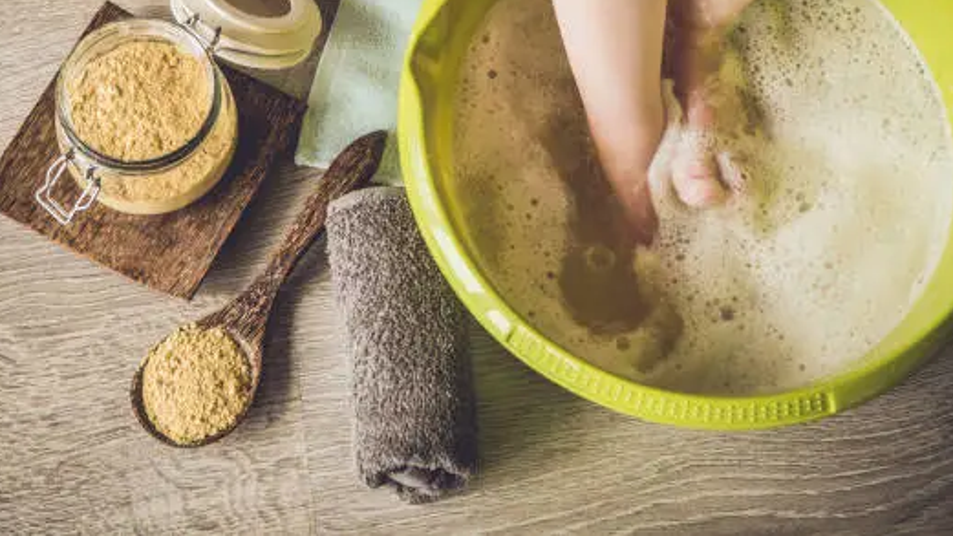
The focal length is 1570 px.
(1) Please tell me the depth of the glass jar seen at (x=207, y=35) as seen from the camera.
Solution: 91.2 cm from the camera.
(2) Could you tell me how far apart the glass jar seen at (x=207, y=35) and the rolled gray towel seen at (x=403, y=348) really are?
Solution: approx 21.4 cm
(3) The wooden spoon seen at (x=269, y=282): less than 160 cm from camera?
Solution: Yes
